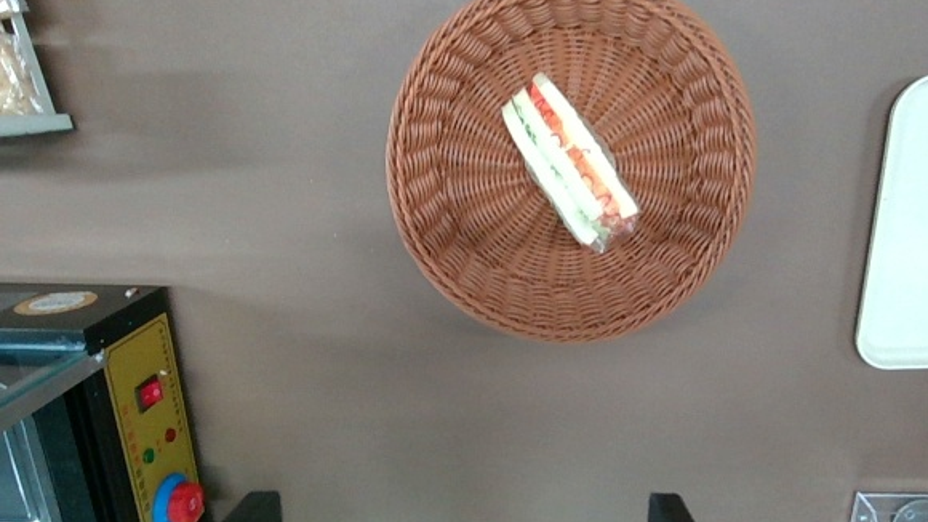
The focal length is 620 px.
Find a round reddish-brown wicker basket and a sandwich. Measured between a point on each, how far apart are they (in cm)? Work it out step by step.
Round reddish-brown wicker basket: at (464, 255), depth ≈ 55.3 cm
Sandwich: at (572, 160), depth ≈ 45.4 cm
Difference in the image plane ≈ 10.6 cm
Depth difference = 55.3 - 45.4 = 9.9 cm
Total distance = √(difference in the image plane² + depth difference²) = √(10.6² + 9.9²) = 14.5 cm
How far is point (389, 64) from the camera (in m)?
0.524
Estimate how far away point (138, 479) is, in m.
0.547
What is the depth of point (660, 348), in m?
0.600
